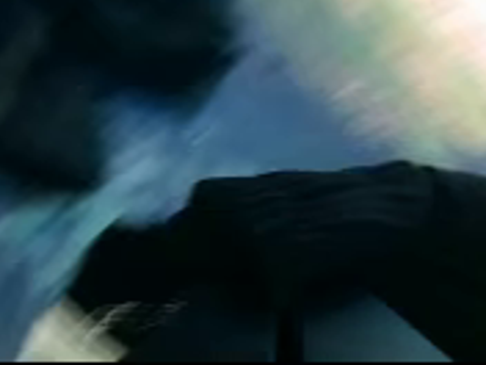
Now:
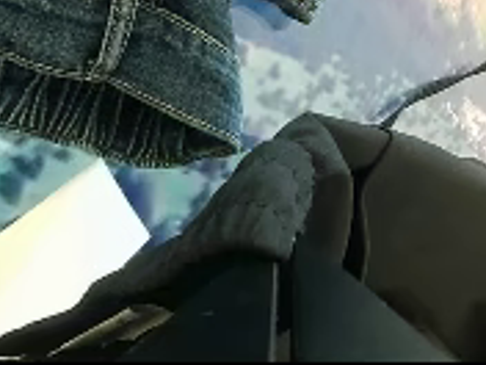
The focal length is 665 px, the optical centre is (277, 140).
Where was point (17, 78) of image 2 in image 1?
out of view
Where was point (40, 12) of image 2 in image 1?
out of view
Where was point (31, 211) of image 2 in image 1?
out of view
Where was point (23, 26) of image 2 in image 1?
out of view
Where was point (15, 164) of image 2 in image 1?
out of view
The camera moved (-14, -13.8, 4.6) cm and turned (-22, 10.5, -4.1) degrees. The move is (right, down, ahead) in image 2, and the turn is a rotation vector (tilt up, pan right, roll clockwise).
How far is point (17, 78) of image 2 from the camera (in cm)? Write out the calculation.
In image 1: out of view, so can't triangulate
Depth by eye ≈ 28.1 cm
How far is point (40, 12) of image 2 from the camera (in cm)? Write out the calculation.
In image 1: out of view, so can't triangulate
Depth by eye ≈ 25.5 cm
